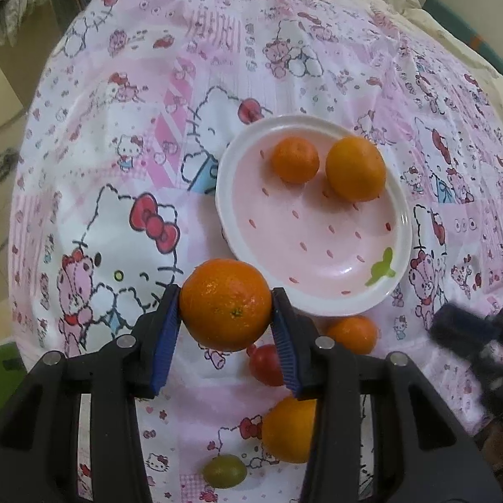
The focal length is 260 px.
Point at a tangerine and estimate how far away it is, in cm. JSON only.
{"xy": [226, 296], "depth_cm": 9.9}
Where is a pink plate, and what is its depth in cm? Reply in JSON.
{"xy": [337, 256], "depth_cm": 22.0}
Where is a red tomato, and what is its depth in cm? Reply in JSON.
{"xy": [263, 358], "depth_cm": 16.3}
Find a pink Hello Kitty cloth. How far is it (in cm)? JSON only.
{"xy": [184, 53], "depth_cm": 25.5}
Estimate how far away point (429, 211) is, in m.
0.230
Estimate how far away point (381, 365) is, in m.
0.065
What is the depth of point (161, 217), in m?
0.192
